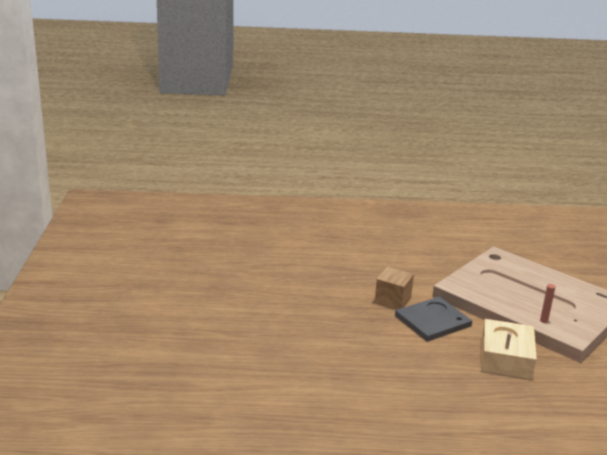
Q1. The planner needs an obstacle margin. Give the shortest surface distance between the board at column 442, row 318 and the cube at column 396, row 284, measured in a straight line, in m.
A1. 0.005 metres

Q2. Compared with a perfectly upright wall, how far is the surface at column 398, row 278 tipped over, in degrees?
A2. 90°

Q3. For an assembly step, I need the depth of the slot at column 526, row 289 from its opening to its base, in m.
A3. 0.006 metres

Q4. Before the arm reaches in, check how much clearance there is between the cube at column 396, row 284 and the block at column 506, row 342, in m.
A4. 0.114 metres

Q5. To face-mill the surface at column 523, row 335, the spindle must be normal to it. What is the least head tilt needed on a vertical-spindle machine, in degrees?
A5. 0°

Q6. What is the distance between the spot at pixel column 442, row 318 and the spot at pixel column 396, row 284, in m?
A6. 0.075 metres

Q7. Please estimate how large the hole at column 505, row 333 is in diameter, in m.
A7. 0.030 metres

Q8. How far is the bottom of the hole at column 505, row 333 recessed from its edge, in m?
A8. 0.006 metres

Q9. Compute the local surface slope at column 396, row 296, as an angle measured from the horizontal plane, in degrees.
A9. 90°

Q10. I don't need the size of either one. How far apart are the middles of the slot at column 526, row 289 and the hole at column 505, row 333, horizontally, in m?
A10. 0.142 metres

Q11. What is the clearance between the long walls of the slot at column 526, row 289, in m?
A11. 0.032 metres

